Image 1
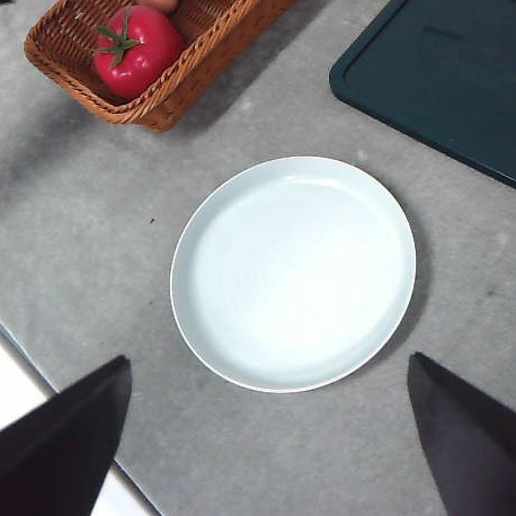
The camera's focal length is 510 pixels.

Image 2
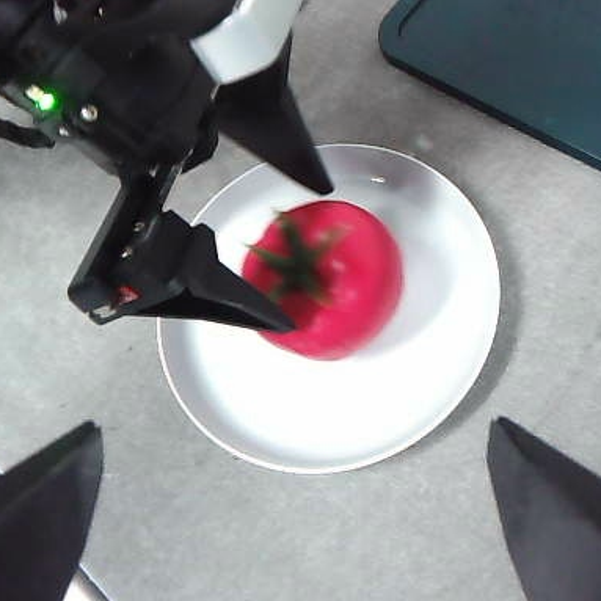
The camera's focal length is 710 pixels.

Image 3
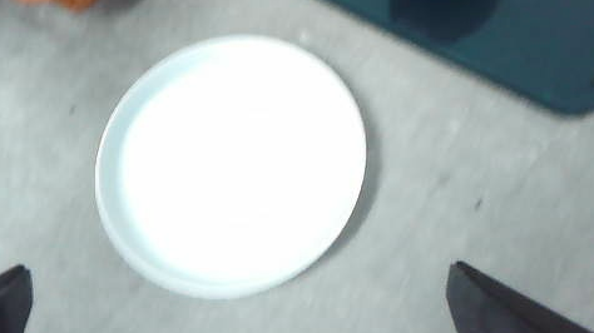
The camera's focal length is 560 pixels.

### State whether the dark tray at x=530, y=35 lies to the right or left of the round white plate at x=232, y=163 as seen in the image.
right

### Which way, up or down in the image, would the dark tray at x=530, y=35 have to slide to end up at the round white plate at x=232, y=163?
down

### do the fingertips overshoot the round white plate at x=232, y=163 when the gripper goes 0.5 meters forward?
Yep.

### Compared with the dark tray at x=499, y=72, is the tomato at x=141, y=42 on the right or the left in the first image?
left

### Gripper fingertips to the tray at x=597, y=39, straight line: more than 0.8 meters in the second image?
Nope.

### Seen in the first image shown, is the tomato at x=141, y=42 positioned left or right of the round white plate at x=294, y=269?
left

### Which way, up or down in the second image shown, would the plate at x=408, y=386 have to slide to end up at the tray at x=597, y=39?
up

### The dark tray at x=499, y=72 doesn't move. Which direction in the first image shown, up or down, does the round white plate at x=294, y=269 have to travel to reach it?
up

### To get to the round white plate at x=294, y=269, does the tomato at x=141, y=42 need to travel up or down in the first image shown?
down

